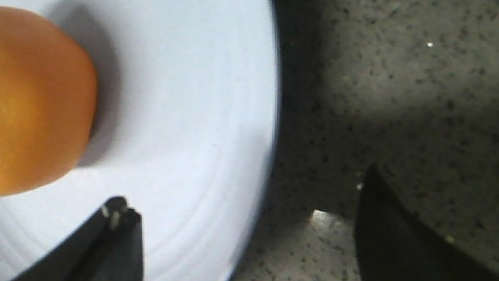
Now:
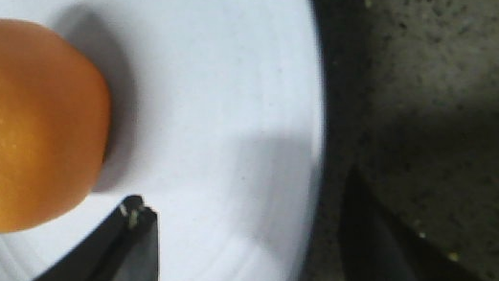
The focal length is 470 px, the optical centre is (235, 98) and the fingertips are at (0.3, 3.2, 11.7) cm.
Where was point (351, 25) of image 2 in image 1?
[305, 11]
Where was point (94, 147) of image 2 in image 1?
[82, 118]
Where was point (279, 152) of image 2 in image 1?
[245, 120]
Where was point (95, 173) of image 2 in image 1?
[83, 142]
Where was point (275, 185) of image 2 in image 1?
[241, 148]
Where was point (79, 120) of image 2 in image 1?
[71, 92]
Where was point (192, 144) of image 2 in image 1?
[169, 117]
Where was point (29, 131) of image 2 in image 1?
[26, 100]
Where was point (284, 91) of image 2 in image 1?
[250, 68]
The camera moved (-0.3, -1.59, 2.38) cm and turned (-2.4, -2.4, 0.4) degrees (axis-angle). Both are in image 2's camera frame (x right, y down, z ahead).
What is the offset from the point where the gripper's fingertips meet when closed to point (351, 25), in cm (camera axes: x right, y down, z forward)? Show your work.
In image 1: (305, 11)
Lens distortion: small
Without the rotation = (305, 11) rotated by (2.4, 2.4, -0.4) degrees = (325, -11)
Disparity in y = -11 - 25 = -36 px
Pixels from centre = -11 - 98 = -109 px
Depth = (focal length × move down - pixels from centre × move ahead) / disparity = (470 × (-1.59) - (-109) × 2.38) / (-36) = (-747.3 - (-259.42)) / (-36) = -487.88 / (-36) = 13.6 cm
Right of the camera = (x - centre x) × depth / focal length = (351 - 235) × 13.6 / 470 = 3.4 cm
Down from the camera = (y - centre y) × depth / focal length = (25 - 98) × 13.6 / 470 = -2.1 cm
Offset = (right, down, depth) - fingertips = (3.4, -2.1, 13.6) - (0.3, 3.2, 11.7) = (3.1, -5.3, 1.9) cm
Would the fingertips close on that exact spot? no
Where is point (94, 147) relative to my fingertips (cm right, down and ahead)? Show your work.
In image 1: (82, 118)
Lens distortion: small
Without the rotation = (82, 118) rotated by (2.4, 2.4, -0.4) degrees = (104, 99)
Disparity in y = 99 - 147 = -48 px
Pixels from centre = 99 - 98 = 1 px
Depth = (focal length × move down - pixels from centre × move ahead) / disparity = (470 × (-1.59) - 1 × 2.38) / (-48) = (-747.3 - 2.38) / (-48) = -749.68 / (-48) = 15.6 cm
Right of the camera = (x - centre x) × depth / focal length = (94 - 235) × 15.6 / 470 = -4.7 cm
Down from the camera = (y - centre y) × depth / focal length = (147 - 98) × 15.6 / 470 = 1.6 cm
Offset = (right, down, depth) - fingertips = (-4.7, 1.6, 15.6) - (0.3, 3.2, 11.7) = (-5.0, -1.6, 3.9) cm
Would the fingertips close on that exact spot? no
